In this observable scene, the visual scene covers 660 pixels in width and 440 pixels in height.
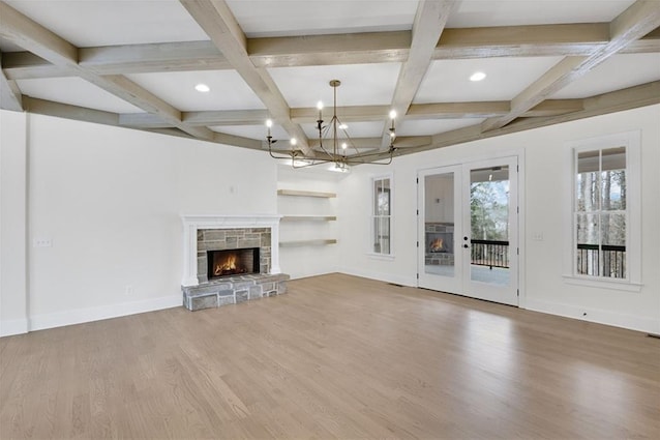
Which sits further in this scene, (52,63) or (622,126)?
(622,126)

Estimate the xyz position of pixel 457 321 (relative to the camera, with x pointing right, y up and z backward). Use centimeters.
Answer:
(172, -136, -399)

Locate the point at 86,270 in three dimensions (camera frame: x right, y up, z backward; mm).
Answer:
(-3333, -693, -4065)

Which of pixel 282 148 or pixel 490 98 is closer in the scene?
pixel 490 98

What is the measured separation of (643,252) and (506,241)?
152 cm

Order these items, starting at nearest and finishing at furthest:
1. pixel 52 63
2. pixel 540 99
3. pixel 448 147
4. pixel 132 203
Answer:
pixel 52 63 < pixel 540 99 < pixel 132 203 < pixel 448 147

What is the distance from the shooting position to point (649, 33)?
238cm

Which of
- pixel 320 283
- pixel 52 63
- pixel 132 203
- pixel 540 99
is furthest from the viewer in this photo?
pixel 320 283

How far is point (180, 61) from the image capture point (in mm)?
2605

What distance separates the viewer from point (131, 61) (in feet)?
8.55

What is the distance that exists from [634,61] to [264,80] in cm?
369

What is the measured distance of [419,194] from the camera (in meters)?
5.95

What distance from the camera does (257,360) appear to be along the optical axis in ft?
9.53

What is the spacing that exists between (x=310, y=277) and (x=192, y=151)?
373cm

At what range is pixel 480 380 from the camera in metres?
2.53

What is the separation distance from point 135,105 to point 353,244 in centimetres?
519

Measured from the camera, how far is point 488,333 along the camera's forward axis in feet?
11.7

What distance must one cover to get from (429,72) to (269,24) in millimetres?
1688

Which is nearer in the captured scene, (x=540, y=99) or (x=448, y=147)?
(x=540, y=99)

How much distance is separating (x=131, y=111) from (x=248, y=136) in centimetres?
185

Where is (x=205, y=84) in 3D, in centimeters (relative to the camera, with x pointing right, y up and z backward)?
(-141, 153, -335)

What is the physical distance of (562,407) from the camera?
2162mm

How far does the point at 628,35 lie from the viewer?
228 centimetres
